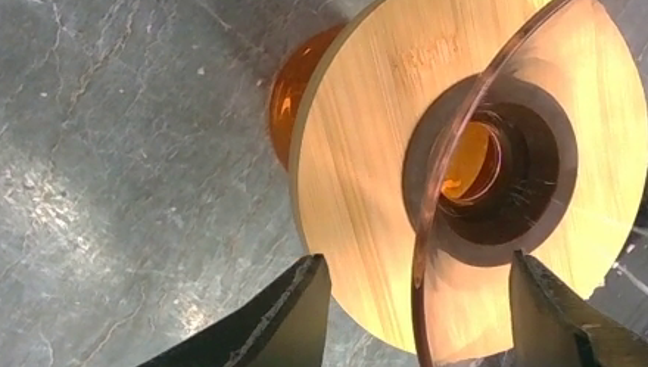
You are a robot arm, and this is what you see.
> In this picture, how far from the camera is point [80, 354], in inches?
It's about 12.1 inches away.
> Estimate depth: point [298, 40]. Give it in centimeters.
Close to 30.4 centimeters.
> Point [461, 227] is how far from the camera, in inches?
7.3 inches.
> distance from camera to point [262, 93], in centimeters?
About 30.5 centimeters.
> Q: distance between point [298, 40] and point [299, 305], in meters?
The distance is about 0.211 meters.
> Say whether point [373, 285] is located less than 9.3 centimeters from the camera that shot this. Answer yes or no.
No
